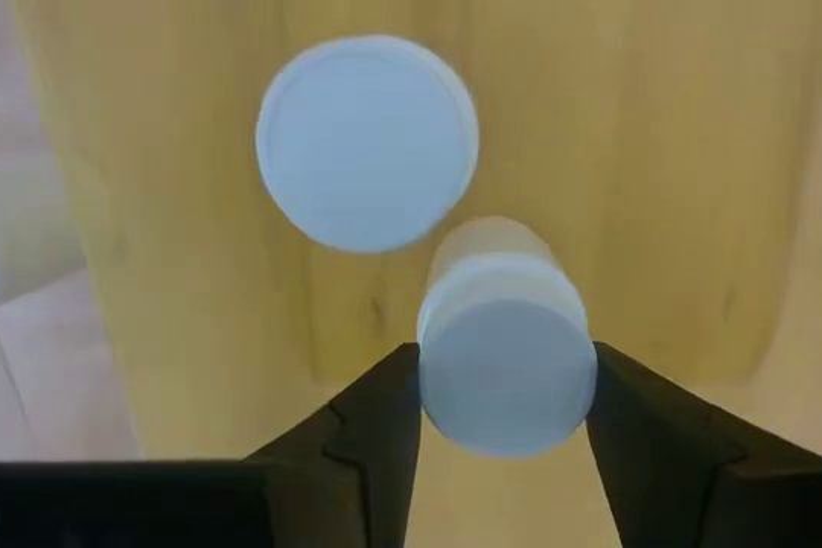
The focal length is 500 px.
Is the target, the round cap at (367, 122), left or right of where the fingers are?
left
